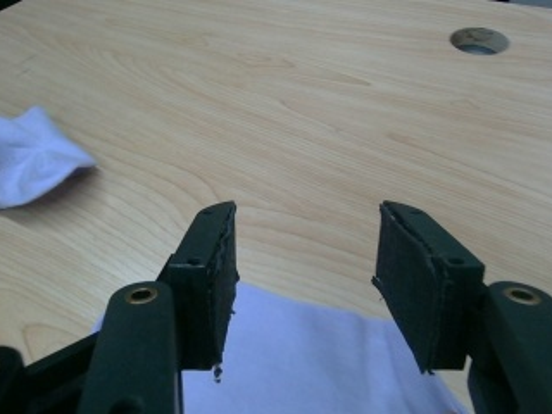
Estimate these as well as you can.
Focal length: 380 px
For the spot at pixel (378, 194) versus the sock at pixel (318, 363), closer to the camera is the sock at pixel (318, 363).
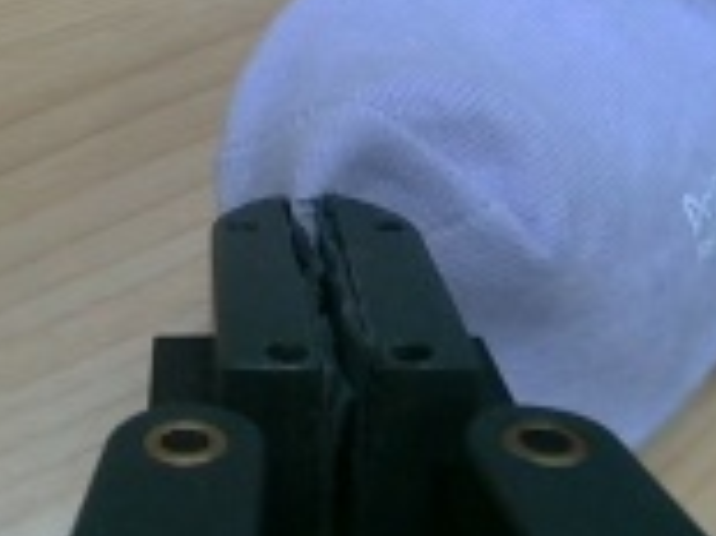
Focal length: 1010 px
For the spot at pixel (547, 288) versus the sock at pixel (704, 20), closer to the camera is the spot at pixel (547, 288).
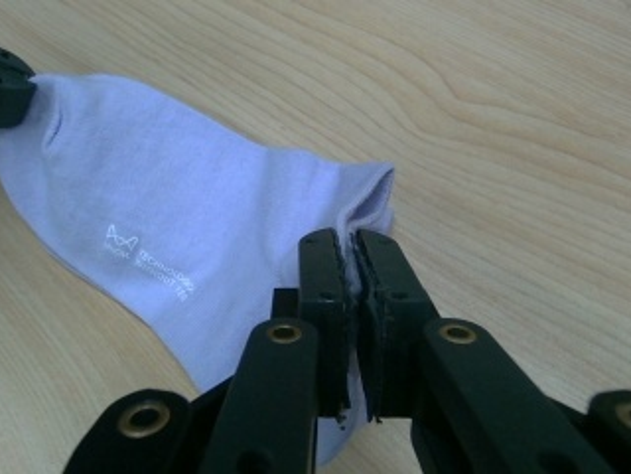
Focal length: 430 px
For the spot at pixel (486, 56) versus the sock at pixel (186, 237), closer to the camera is the sock at pixel (186, 237).
